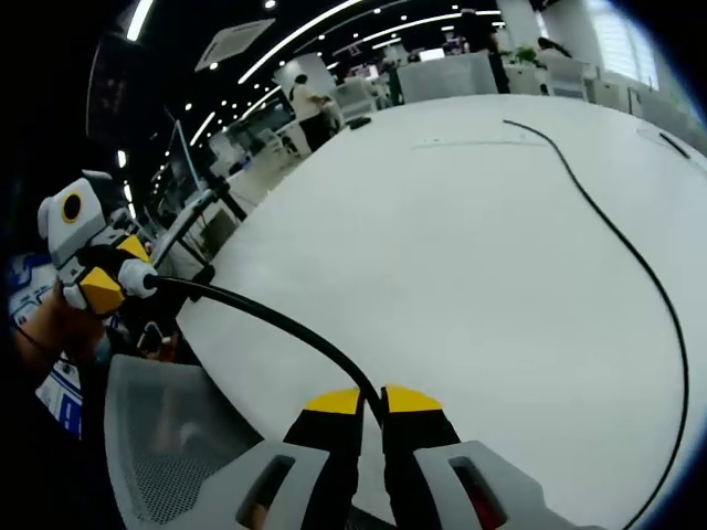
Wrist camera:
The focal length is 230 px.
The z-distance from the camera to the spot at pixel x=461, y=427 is 13.3 cm.
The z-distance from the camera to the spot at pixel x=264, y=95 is 437.7 cm.
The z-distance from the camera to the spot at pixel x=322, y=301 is 27.6 cm.
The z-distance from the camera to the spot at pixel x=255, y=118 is 438.6 cm.
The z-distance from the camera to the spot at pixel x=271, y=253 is 41.4 cm.
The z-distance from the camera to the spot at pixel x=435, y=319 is 20.1 cm.
